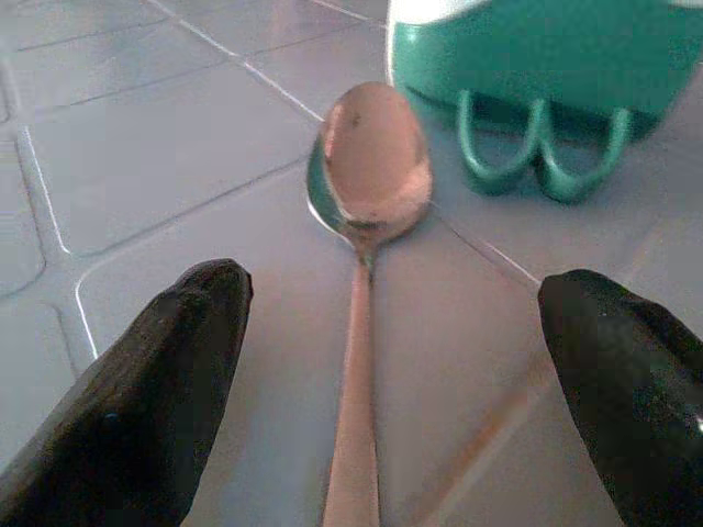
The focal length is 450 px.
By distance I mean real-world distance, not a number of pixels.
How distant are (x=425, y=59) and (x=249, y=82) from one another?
9.6 cm

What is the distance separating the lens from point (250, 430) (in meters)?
0.090

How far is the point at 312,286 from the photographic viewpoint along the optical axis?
118 millimetres

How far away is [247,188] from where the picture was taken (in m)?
0.150

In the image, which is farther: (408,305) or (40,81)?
(40,81)

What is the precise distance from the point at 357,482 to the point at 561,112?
0.431ft

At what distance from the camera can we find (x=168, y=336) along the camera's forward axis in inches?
2.63

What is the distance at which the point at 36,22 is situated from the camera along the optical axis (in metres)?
0.272

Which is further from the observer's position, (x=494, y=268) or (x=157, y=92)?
(x=157, y=92)

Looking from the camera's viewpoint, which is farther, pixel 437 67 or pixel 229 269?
pixel 437 67

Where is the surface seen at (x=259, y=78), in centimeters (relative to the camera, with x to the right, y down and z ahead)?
(-4.4, -8.6, 21.5)

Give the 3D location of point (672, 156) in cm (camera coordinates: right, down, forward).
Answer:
(12.2, -3.8, 16.8)

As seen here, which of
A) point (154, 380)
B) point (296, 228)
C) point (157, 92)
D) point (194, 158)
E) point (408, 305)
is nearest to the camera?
point (154, 380)

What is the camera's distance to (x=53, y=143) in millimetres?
171

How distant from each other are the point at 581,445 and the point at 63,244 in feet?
0.470

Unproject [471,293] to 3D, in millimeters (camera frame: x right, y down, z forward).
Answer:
(32, 10, 118)

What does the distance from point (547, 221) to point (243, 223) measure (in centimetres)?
9.5

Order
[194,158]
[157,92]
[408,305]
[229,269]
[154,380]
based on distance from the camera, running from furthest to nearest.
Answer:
[157,92], [194,158], [408,305], [229,269], [154,380]

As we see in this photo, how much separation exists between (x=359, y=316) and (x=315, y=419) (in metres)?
0.028

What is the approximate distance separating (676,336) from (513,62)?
0.105 m

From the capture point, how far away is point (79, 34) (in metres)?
0.258

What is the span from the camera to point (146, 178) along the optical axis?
0.505 feet

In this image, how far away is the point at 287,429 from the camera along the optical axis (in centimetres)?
9.0
